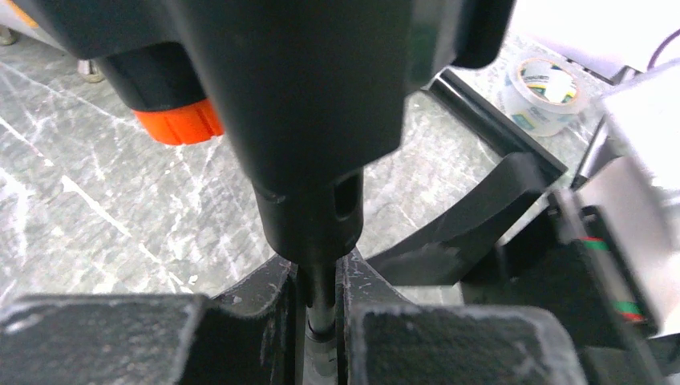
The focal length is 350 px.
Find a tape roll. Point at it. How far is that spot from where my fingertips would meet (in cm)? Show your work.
Where the fingertips would meet: pixel (324, 235), depth ~ 14.9 cm
Tape roll: pixel (544, 99), depth ~ 42.5 cm
Forward = object depth - fingertip depth = 42.5 - 14.9 = 27.6 cm
Right of the fingertips ~ 26.0 cm
Down from the fingertips ~ -13.5 cm
Straight-line distance = sqrt(forward**2 + right**2 + down**2) = sqrt(27.6**2 + 26.0**2 + (-13.5)**2) = 40.2 cm
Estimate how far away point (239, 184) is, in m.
0.365
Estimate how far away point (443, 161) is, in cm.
41.3
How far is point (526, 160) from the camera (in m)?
0.147
